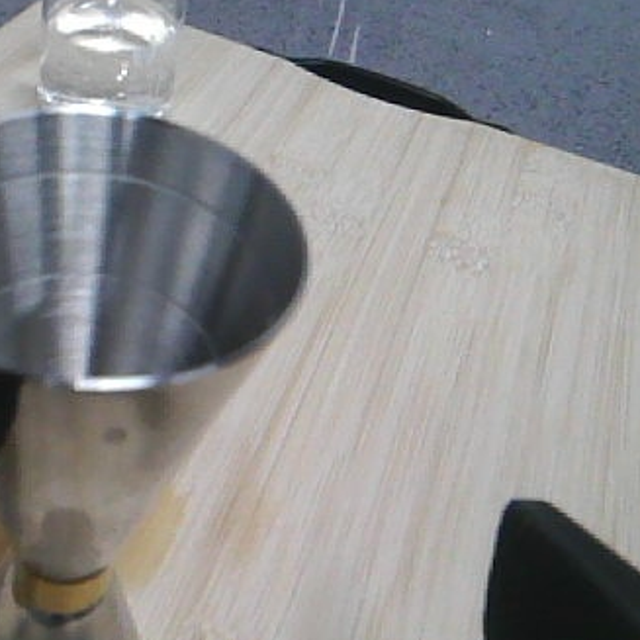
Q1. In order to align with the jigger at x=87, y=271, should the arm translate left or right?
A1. That's left.

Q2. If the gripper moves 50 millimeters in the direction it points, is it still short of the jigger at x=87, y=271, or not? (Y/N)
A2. N.

